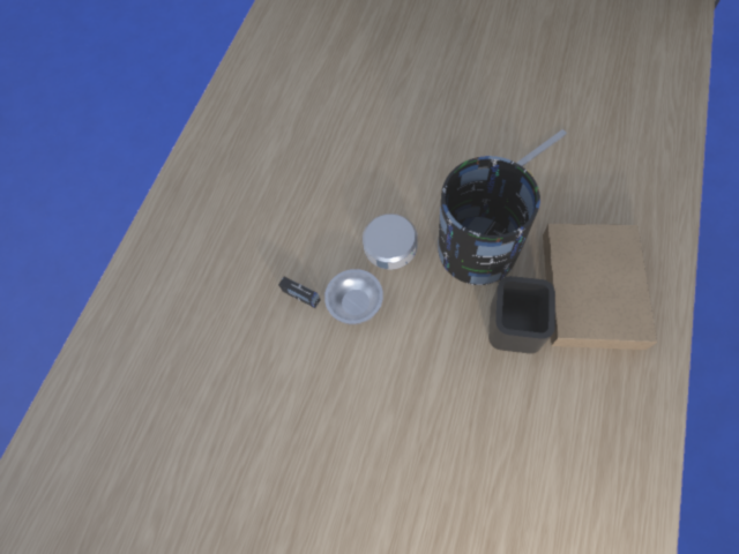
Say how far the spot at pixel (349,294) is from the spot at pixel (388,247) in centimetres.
9.4

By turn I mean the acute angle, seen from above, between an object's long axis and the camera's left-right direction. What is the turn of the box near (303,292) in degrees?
29

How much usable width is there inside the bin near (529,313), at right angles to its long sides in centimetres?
6.0

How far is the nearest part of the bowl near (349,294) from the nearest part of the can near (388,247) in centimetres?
2.4

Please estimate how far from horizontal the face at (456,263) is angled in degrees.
89

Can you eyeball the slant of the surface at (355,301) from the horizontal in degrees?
0

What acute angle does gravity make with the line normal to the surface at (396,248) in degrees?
0

